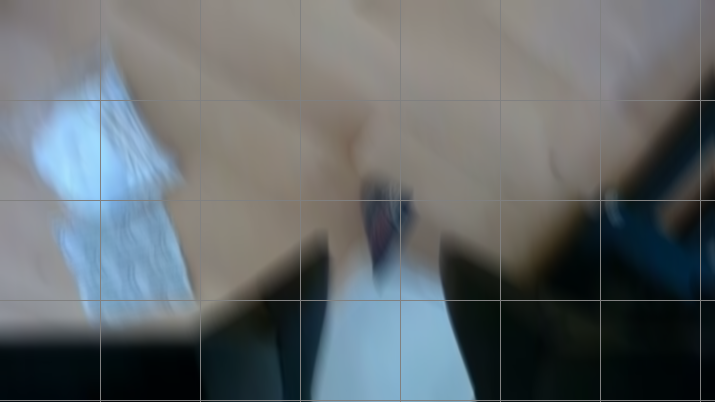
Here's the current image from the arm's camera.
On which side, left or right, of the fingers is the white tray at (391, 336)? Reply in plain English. That's right.
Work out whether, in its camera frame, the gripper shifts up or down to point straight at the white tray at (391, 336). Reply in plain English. Camera frame says down.
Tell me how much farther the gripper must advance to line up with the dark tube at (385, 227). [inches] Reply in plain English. Something like 3.3 in.
